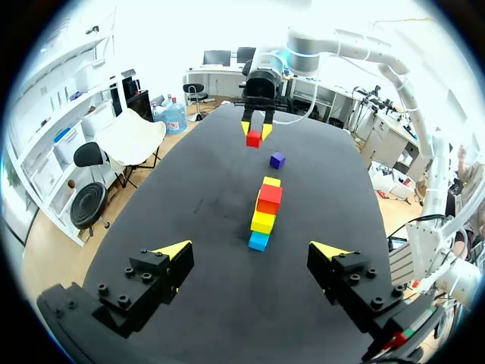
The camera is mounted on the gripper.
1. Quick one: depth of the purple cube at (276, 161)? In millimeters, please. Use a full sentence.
The purple cube at (276, 161) sits 423 mm from the camera.
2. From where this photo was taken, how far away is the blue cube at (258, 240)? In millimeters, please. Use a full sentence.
The distance between the lens and the blue cube at (258, 240) is 264 mm.
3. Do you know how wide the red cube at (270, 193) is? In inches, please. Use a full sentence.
Width-wise, the red cube at (270, 193) comes in at 1.2 in.
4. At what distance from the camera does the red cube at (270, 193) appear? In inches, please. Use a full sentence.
From where the picture was taken, the red cube at (270, 193) is about 8.8 in away.
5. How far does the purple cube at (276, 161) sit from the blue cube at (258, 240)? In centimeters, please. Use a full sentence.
The Euclidean distance from the blue cube at (258, 240) to the purple cube at (276, 161) measures 23.3 cm.
